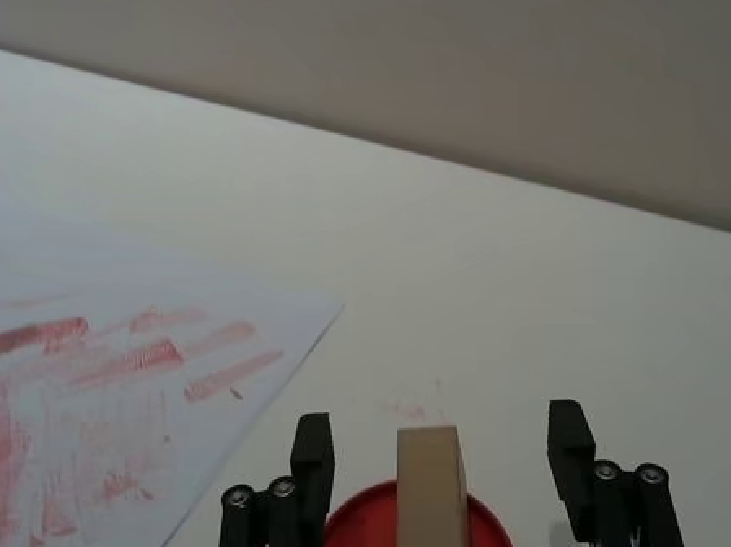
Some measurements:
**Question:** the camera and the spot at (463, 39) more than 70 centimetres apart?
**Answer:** no

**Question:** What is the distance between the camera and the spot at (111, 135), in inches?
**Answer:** 17.0 inches

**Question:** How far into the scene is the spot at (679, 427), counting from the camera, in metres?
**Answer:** 0.244 metres

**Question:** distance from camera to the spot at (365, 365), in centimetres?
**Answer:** 27.4 centimetres

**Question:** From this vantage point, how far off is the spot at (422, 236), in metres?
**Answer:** 0.340 metres

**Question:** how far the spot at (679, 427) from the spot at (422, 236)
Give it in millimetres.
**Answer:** 157 millimetres

